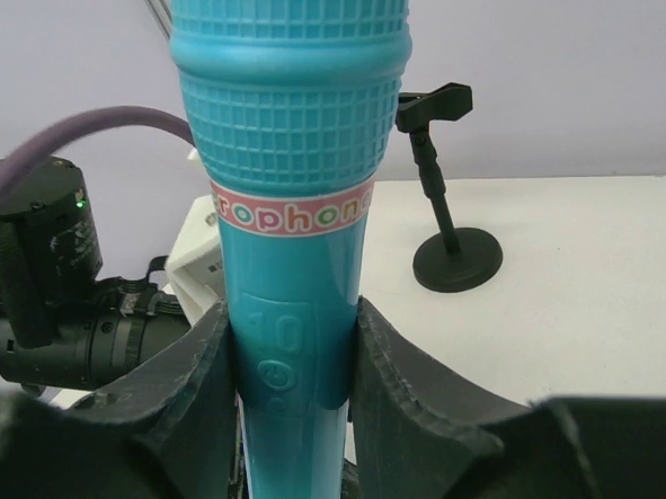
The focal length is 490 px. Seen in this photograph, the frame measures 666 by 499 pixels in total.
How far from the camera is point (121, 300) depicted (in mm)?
242

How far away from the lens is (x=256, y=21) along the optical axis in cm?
7.5

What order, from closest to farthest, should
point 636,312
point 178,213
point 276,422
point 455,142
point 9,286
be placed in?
point 276,422 < point 9,286 < point 636,312 < point 455,142 < point 178,213

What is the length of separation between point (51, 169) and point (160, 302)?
8.3 cm

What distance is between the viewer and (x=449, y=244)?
0.607 metres

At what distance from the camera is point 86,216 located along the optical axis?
0.217 m

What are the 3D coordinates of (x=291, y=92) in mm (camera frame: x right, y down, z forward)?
(-7, -26, 81)

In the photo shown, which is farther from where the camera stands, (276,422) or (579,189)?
(579,189)

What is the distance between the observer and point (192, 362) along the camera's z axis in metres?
0.090

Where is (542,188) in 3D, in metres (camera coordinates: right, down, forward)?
(0.285, -0.083, 0.684)

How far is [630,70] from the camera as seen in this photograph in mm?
589

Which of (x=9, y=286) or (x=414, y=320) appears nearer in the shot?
(x=9, y=286)

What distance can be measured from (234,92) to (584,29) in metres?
0.632

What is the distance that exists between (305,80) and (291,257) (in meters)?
0.036

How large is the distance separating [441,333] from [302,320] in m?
0.462

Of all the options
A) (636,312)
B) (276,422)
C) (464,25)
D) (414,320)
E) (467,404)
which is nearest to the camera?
(467,404)

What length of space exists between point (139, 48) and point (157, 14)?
0.225 ft

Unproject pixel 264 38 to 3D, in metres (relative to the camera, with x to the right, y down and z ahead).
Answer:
(-0.011, -0.033, 0.076)

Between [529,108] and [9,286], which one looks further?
[529,108]

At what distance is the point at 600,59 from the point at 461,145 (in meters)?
0.220

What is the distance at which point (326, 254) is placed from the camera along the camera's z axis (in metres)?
0.102

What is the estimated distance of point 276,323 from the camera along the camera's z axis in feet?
0.358

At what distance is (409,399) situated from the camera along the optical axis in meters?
0.075
